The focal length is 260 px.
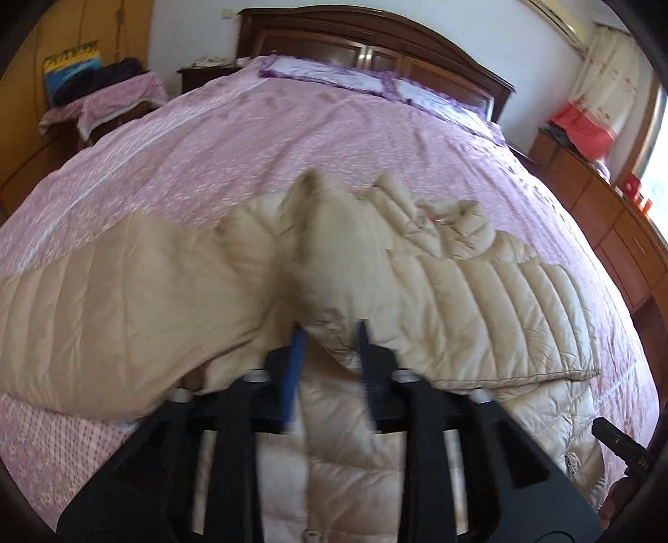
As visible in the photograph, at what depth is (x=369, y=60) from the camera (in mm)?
1229

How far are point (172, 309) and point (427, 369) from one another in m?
0.165

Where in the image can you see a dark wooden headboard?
(375, 37)

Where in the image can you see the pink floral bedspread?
(292,138)

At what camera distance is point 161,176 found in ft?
0.905

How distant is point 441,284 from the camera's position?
0.197m

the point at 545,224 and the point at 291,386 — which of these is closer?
the point at 291,386

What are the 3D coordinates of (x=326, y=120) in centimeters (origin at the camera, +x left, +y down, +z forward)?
(1.0, -36.0, 55.1)

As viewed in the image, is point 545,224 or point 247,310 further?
point 545,224

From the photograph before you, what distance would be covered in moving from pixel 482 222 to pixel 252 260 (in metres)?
0.278

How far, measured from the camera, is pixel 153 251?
147mm

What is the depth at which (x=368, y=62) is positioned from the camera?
4.061 feet

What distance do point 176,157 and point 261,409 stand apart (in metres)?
0.394

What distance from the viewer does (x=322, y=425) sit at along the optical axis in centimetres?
12.5

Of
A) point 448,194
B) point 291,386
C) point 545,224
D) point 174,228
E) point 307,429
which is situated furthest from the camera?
point 545,224

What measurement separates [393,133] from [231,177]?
1.591ft

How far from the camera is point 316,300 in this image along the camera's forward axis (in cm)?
12.2

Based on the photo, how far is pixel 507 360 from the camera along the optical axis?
155mm

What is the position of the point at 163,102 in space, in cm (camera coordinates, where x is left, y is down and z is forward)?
(102.2, -101.4, 105.7)

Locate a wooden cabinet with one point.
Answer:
[605, 217]
